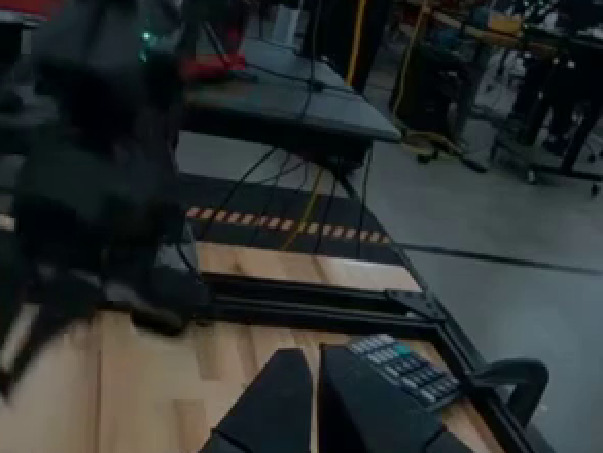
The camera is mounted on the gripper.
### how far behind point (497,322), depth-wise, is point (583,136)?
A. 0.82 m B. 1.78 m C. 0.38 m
B. 1.78 m

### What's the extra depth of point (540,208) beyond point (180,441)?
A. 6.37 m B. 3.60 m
B. 3.60 m

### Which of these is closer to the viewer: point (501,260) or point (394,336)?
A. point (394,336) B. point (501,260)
A. point (394,336)

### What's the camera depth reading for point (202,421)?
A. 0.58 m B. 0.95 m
A. 0.58 m

